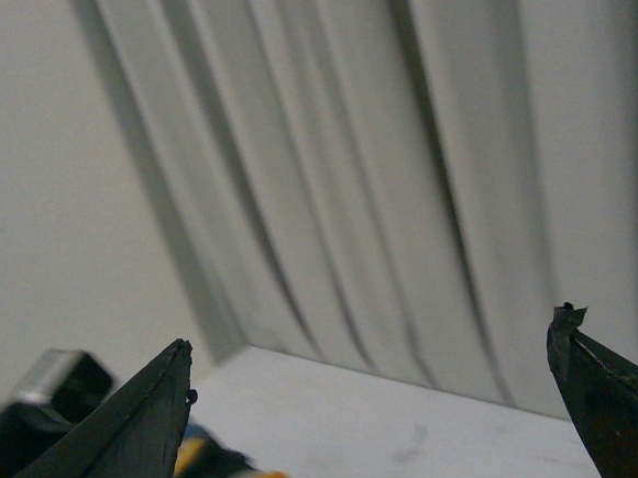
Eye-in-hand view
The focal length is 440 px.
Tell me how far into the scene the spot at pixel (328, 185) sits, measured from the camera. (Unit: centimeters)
That's 59.5 cm.

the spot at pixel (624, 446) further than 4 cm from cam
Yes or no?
yes

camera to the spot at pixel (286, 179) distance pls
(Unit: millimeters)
About 647 mm.

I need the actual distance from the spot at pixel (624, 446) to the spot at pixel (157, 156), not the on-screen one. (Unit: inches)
Straight line: 35.3 in.

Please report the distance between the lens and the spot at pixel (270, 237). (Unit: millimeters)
753 mm.

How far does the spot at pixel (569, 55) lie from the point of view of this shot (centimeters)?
Estimated at 33.7 cm.

